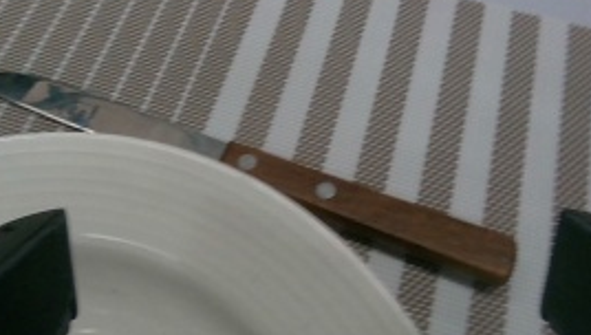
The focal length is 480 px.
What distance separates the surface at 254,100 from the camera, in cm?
about 18.0 cm
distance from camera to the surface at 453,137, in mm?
about 178 mm
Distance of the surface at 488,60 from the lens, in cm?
about 19.5 cm
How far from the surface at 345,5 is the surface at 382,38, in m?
about 0.022 m
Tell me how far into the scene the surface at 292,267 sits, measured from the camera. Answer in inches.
about 4.8 in
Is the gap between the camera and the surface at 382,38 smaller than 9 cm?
no
